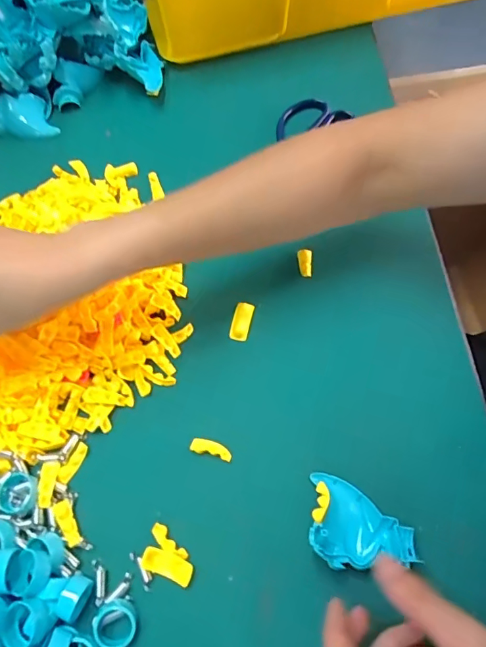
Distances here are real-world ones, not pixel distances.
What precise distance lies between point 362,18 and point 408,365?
0.41 metres

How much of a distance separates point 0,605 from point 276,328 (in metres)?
0.26

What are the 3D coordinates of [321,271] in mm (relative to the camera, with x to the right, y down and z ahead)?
(67, -44, 385)

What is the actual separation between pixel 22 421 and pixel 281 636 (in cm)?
22.5

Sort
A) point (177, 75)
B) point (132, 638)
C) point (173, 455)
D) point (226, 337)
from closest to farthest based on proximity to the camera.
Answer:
point (132, 638) → point (173, 455) → point (226, 337) → point (177, 75)

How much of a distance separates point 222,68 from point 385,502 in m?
0.47

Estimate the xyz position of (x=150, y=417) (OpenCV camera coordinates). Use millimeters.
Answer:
(-70, 71, 339)

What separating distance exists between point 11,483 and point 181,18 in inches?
17.78

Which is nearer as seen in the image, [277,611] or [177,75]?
[277,611]

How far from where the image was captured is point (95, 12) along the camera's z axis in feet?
1.56

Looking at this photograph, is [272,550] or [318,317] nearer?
[272,550]

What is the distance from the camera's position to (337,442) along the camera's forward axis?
0.34 meters

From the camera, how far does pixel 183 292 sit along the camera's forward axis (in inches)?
14.94

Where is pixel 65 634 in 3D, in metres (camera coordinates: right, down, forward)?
(-0.106, 0.186, 0.269)

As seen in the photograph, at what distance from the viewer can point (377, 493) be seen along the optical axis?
0.32 metres

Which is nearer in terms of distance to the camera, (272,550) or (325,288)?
(272,550)

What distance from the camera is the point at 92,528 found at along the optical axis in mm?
306

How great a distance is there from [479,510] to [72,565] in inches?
10.85

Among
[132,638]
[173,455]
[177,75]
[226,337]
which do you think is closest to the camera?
[132,638]

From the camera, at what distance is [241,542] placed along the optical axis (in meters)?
0.30

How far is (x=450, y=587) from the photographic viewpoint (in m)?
0.29

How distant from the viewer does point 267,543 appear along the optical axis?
0.994 ft

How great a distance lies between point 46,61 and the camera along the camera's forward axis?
44.2 centimetres
